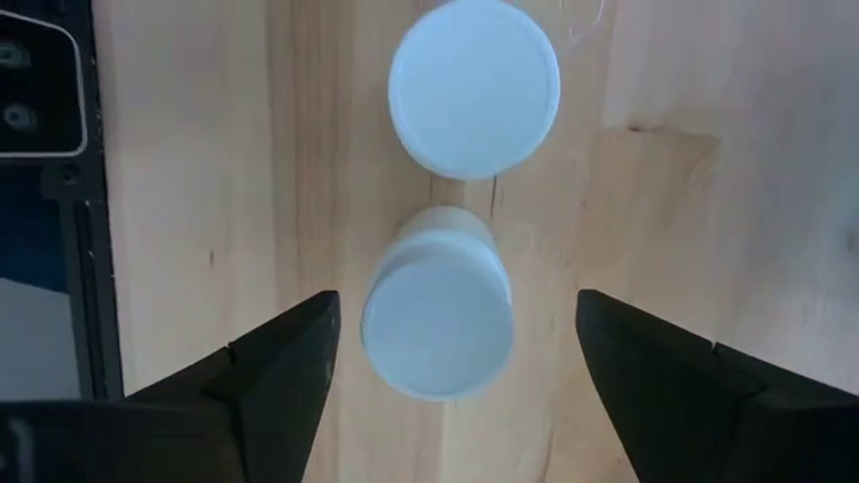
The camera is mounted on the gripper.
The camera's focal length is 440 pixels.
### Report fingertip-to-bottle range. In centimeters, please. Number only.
1.2

